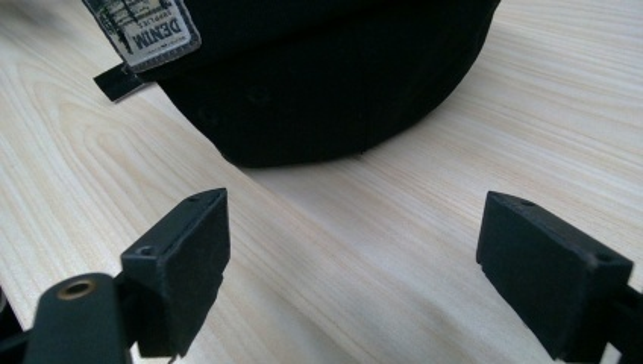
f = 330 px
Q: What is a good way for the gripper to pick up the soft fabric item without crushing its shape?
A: Pinch its edge gently
Q: Could you estimate how far the black cap at (334, 78) is from the camera in inches? A rough figure will do. Say it as you would aloud.
A: five inches
Q: Please tell me the depth of the spot at (91, 28) as seen from the camera. (Unit: inches) A rough figure will do. Say it as you would aloud.
A: eleven inches
Q: Which is the more faraway one, the spot at (122, 131) or the spot at (604, 190)?
A: the spot at (122, 131)
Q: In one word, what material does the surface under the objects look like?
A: Wood
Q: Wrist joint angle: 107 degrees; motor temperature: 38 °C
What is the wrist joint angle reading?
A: The wrist joint angle is 107 degrees.
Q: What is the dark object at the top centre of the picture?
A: A black cap
Q: Say the depth of the spot at (55, 72). (Unit: inches) A rough figure will do. Say it as you would aloud.
A: ten inches
